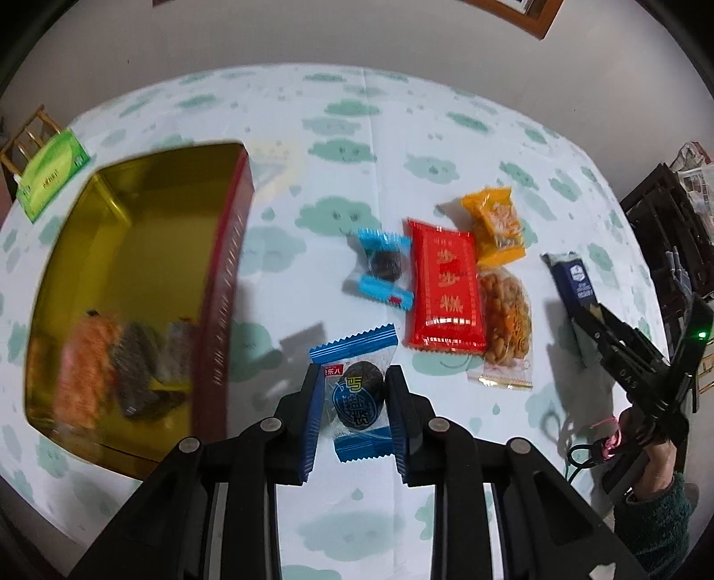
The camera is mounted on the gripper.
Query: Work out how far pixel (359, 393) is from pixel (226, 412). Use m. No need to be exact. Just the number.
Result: 0.10
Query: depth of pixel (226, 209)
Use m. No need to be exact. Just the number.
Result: 0.15
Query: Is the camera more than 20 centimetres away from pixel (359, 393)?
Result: No.
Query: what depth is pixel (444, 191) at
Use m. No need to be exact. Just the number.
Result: 0.25
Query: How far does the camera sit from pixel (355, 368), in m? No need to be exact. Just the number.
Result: 0.12
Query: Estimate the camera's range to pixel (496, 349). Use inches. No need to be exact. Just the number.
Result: 7
